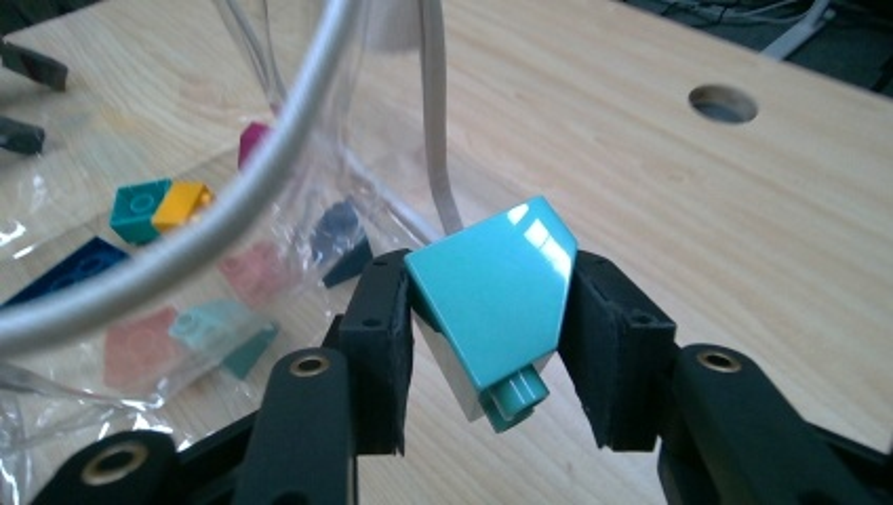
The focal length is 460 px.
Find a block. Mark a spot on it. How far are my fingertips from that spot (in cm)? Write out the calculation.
Where the fingertips would meet: at (481, 279), depth: about 11.2 cm
Block: at (137, 198), depth: about 27.8 cm
Ahead = object depth - fingertip depth = 27.8 - 11.2 = 16.6 cm
Right of the fingertips: about -19.7 cm
Down from the fingertips: about -4.0 cm
Total distance = sqrt(ahead^2 + right^2 + down^2) = sqrt(16.6^2 + (-19.7)^2 + (-4.0)^2) = 26.1 cm
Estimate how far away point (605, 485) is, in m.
0.198
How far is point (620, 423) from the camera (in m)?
0.075
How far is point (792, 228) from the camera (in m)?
0.275
